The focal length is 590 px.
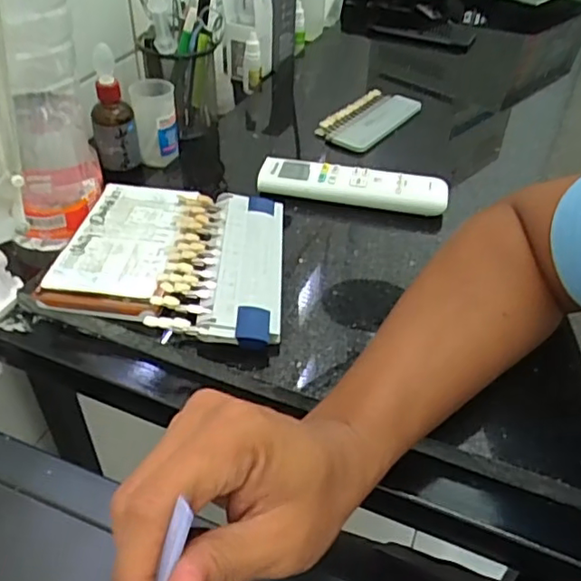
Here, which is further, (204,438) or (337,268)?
(337,268)

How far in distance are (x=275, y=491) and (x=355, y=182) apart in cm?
36.7

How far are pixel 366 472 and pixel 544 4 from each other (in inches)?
44.59

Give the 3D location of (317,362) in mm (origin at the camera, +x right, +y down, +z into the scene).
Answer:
(19, 51, 417)

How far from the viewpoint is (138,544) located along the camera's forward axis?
21.6cm

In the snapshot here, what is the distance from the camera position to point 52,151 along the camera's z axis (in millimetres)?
505

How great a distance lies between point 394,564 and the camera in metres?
0.537

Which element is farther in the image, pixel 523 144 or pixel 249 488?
pixel 523 144

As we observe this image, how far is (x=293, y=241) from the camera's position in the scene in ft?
1.697

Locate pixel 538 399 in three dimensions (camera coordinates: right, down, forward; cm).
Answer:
(16.9, 7.4, 40.2)

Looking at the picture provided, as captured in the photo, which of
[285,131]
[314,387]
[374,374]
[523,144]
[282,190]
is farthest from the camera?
[523,144]

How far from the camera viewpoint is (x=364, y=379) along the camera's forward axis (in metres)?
0.336

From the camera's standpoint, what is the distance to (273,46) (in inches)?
32.90

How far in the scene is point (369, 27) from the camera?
1026 millimetres

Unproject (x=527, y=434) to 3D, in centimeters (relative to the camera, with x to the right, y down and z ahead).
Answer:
(15.1, 9.2, 37.6)

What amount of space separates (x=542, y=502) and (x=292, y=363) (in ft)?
0.593

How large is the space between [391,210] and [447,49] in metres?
0.505

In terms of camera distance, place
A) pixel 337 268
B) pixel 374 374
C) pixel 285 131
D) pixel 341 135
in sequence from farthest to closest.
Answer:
pixel 285 131
pixel 341 135
pixel 337 268
pixel 374 374

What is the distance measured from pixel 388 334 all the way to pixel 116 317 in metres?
0.207

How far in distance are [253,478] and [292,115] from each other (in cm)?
77.6

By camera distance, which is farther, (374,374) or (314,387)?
(314,387)

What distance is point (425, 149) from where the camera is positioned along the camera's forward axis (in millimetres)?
1338

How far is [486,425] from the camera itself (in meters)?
0.384
